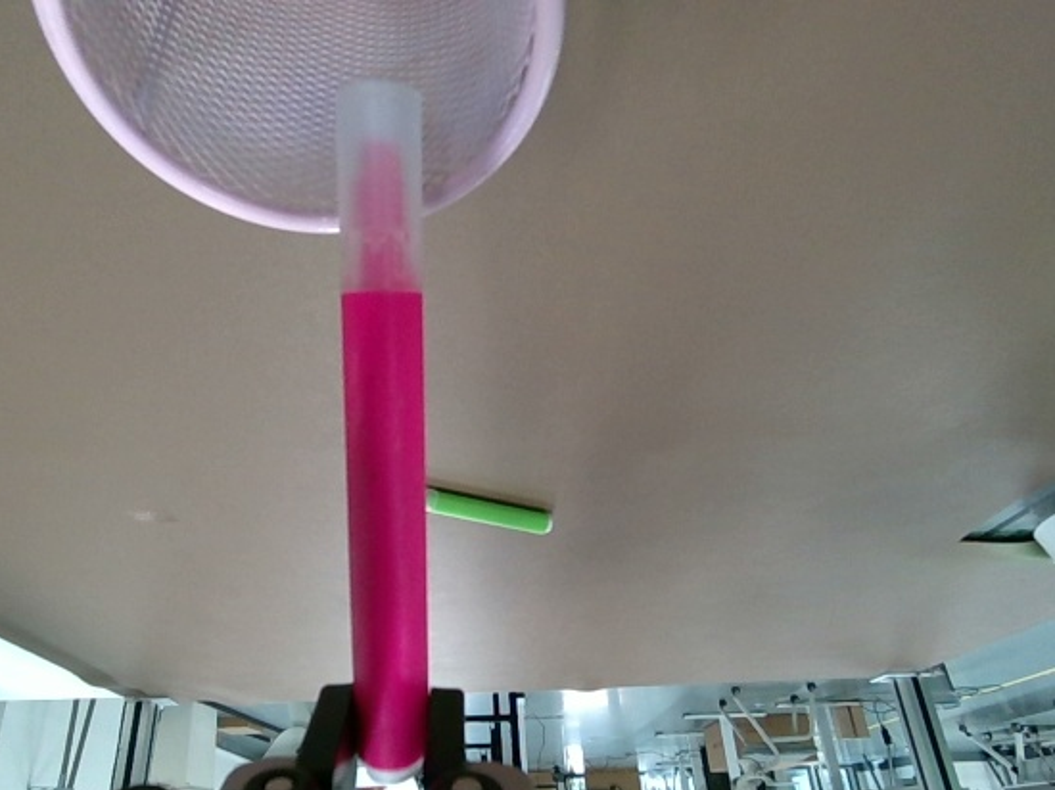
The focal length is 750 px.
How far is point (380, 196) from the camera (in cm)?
13.0
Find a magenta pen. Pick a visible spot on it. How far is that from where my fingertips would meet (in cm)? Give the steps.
Where the fingertips would meet: at (397, 733), depth ≈ 16.4 cm
Magenta pen: at (384, 509), depth ≈ 14.0 cm
Ahead = object depth − fingertip depth = 14.0 − 16.4 = -2.4 cm
Right of the fingertips ≈ -0.1 cm
Down from the fingertips ≈ -5.1 cm
Straight-line distance = √(ahead² + right² + down²) = √((-2.4)² + (-0.1)² + (-5.1)²) = 5.6 cm
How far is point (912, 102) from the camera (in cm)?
24.7
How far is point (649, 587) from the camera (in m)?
0.69
